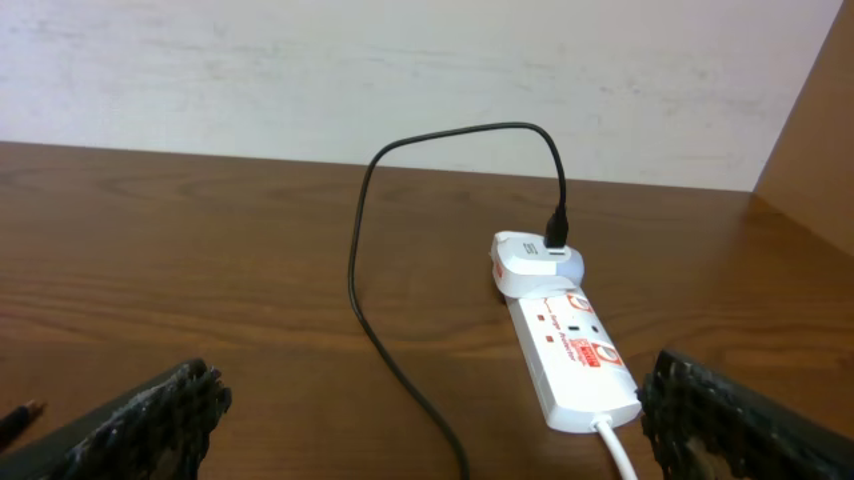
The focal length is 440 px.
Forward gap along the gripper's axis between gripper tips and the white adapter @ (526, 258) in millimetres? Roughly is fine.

236

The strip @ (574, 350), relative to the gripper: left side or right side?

right

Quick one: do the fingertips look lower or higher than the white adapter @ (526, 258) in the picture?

lower

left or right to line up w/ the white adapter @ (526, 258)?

right

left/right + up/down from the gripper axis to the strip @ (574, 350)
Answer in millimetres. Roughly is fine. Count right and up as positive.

(103, -123)

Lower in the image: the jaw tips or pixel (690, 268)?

the jaw tips

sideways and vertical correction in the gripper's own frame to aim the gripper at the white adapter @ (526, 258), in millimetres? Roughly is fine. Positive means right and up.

(81, -87)

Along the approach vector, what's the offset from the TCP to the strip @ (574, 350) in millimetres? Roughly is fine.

168

